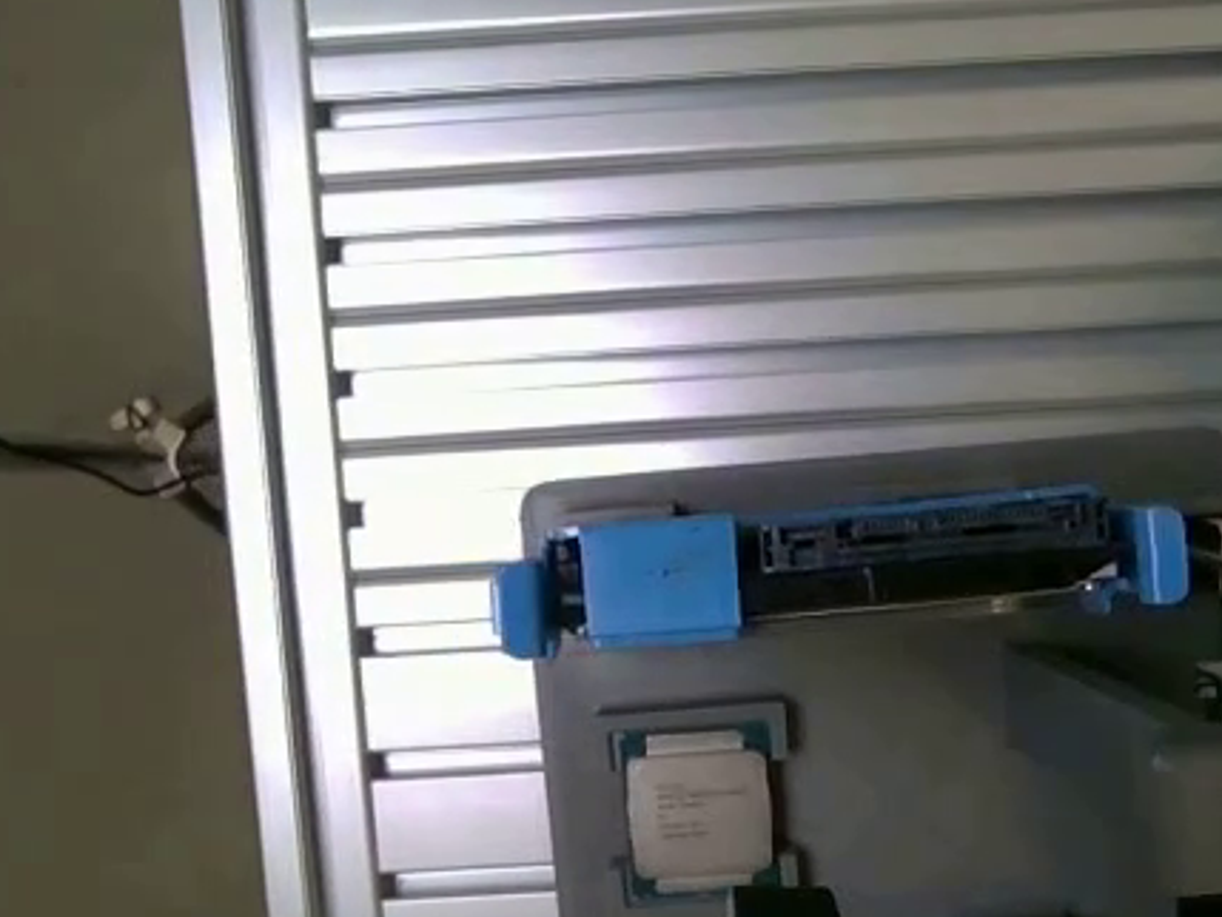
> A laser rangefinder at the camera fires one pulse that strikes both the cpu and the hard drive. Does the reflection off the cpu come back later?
yes
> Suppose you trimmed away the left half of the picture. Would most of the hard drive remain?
yes
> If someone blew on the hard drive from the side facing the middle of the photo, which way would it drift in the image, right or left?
right
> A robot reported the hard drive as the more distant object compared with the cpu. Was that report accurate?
no
